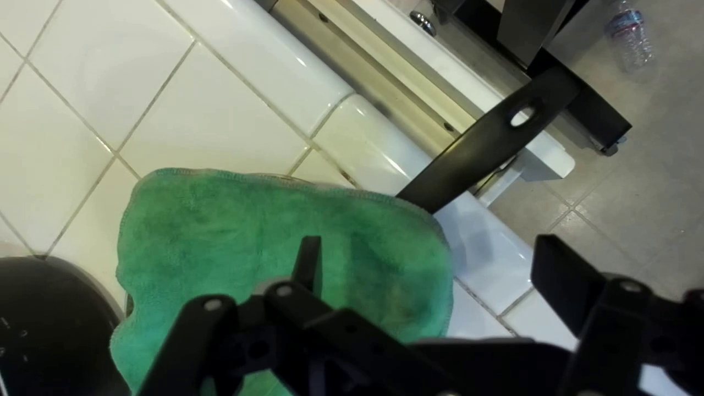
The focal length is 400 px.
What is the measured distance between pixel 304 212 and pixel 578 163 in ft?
3.567

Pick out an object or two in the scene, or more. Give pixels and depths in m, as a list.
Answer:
- pan handle (484, 149): 0.188 m
- green towel (242, 248): 0.211 m
- black pot (49, 330): 0.253 m
- table (219, 115): 0.278 m

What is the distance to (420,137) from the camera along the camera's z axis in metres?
0.418

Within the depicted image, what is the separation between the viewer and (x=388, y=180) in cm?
25.0

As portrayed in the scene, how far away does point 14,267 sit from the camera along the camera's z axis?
0.932 feet

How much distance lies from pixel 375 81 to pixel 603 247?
0.943 m

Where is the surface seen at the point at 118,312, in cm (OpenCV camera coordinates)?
(-17.9, 8.5, 30.6)

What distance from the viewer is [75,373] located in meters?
0.255

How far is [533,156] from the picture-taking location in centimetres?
27.9

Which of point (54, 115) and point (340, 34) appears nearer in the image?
point (54, 115)

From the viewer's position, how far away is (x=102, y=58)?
0.988ft

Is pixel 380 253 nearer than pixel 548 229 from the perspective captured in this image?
Yes

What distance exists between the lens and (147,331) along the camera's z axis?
0.649ft

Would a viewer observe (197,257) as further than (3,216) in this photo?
No

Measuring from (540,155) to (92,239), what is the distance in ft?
1.102

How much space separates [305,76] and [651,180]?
43.86 inches

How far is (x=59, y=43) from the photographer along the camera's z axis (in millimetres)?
311

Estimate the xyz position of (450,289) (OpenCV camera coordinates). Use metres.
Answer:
(0.045, 0.042, 0.190)
